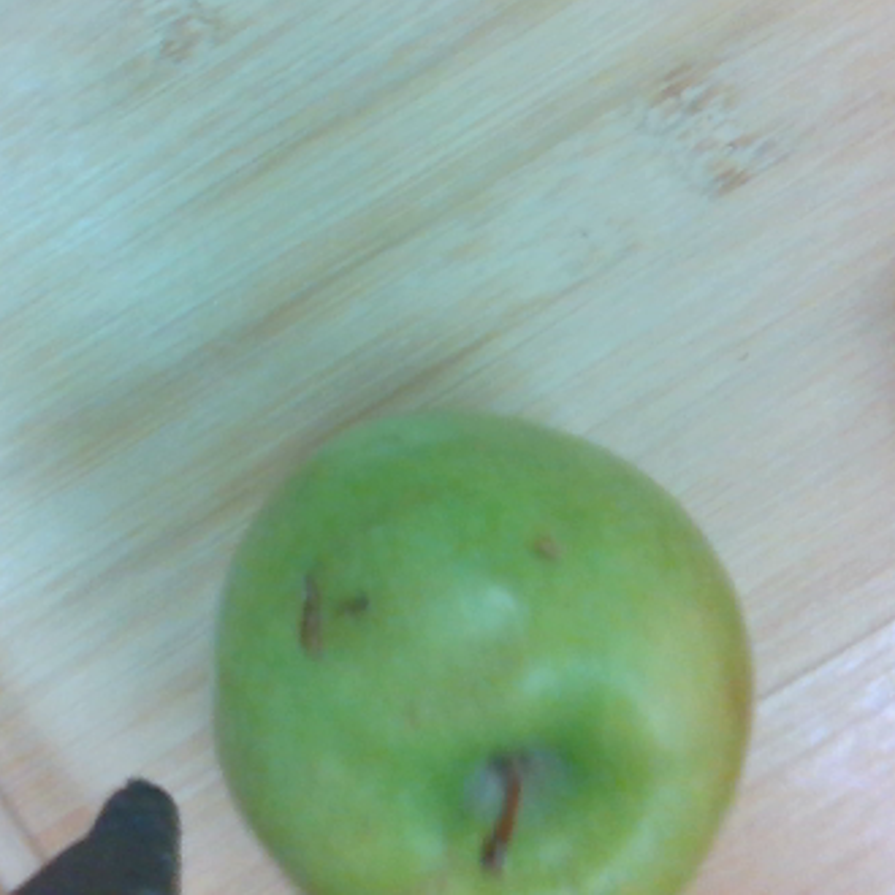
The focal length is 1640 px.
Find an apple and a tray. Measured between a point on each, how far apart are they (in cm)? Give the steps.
Apple: at (484, 654), depth ≈ 16.9 cm
Tray: at (109, 218), depth ≈ 23.4 cm
Offset in the image plane ≈ 6.3 cm
Depth offset = 23.4 − 16.9 = 6.5 cm
Distance = √(offset in the image plane² + depth offset²) = √(6.3² + 6.5²) = 9.1 cm
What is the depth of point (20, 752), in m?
0.24
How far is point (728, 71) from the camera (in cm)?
23.4
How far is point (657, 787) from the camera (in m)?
0.17
